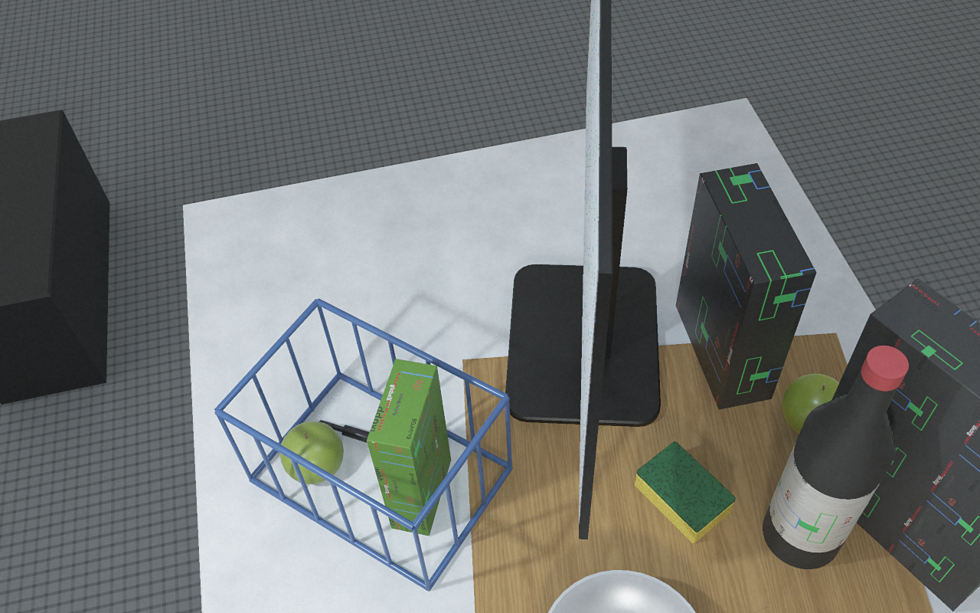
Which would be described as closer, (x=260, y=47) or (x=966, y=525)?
(x=966, y=525)

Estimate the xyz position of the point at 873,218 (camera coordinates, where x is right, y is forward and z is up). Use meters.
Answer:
(0.838, 2.104, 0.192)

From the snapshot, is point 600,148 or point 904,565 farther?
point 904,565

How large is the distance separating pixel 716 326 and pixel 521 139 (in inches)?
54.21

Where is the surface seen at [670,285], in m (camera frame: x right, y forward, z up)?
(0.217, 1.159, 0.025)

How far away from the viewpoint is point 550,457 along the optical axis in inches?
40.25

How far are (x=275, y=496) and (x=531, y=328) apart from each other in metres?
0.341

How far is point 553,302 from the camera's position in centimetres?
113.7

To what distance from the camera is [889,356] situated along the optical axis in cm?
72.4

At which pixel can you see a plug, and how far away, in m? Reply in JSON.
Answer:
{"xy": [349, 431], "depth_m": 1.038}

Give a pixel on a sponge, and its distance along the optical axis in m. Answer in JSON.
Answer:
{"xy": [684, 491], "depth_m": 0.956}

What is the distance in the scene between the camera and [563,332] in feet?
3.638

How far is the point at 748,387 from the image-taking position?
1.023 metres

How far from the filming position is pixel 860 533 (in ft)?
3.136

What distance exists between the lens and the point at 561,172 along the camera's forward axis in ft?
4.215

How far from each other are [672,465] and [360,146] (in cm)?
152.7

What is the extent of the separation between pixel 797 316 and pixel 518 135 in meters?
1.461

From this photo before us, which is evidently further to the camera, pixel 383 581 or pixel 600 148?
pixel 383 581

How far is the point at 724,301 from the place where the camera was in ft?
3.162
